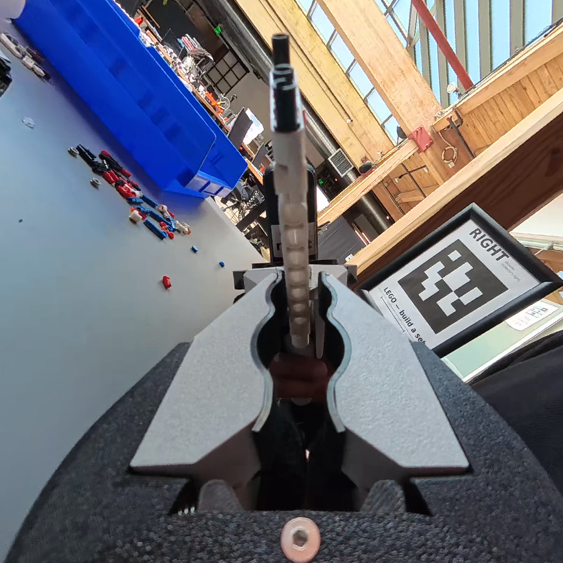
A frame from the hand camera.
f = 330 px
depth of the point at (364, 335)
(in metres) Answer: Its depth is about 0.096 m.
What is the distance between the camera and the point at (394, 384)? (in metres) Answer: Its depth is about 0.078 m.
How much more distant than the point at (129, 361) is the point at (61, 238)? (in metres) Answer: Estimated 0.034 m.
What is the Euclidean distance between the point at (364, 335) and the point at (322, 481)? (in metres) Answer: ~0.193 m
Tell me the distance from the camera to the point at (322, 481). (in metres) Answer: Estimated at 0.233 m.
